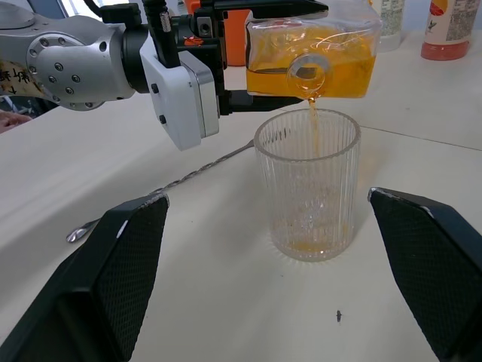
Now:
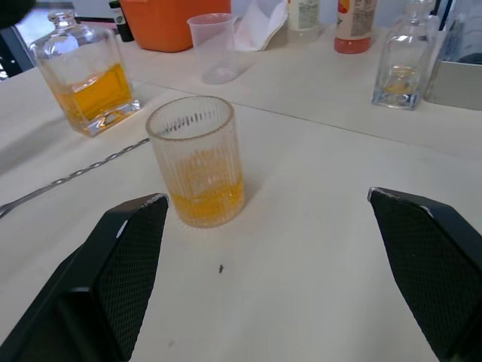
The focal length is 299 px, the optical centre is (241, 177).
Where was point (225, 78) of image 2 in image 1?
hidden
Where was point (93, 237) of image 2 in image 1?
on the gripper
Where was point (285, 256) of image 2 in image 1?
hidden
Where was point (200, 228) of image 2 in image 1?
[303, 261]
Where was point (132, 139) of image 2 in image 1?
[210, 155]
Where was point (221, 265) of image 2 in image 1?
[338, 311]
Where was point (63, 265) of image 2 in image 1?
on the gripper
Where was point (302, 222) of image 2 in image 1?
hidden
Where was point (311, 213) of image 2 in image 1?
hidden
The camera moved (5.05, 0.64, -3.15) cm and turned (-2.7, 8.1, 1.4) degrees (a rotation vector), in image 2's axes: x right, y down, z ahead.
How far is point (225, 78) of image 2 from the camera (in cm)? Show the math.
Match in image 1: hidden, so can't triangulate
Depth by eye: about 47.7 cm
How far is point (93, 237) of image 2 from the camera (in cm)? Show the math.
Match in image 1: it moves with the camera, so can't triangulate
Depth by eye: about 6.7 cm
